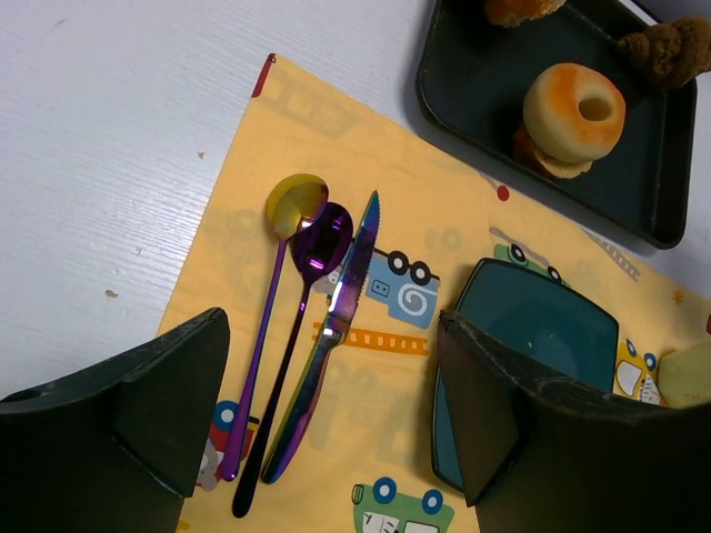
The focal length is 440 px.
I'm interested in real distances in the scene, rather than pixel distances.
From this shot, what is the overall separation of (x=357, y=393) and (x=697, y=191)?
492mm

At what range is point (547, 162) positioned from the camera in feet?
1.248

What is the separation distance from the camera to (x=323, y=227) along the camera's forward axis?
0.291 meters

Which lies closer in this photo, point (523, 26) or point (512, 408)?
point (512, 408)

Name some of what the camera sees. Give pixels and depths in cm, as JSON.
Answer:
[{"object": "yellow placemat", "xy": [398, 383], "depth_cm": 32.3}]

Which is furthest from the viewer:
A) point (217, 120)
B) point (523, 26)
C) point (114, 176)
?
point (523, 26)

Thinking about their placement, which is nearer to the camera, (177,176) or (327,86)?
(177,176)

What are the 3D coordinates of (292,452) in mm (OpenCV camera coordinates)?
(-36, 119, 285)

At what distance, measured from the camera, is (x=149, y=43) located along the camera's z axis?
28.1cm

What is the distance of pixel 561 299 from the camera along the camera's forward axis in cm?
37.4

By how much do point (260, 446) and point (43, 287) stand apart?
0.523ft

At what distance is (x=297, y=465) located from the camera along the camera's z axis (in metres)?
0.288

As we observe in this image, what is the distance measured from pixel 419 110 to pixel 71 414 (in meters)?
0.350

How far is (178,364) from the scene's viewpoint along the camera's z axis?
10.4cm

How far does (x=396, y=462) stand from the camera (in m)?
0.316

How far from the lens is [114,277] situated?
258 mm

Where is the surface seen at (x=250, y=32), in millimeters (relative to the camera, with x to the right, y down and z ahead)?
(-69, -170, 310)

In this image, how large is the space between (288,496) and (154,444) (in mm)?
221
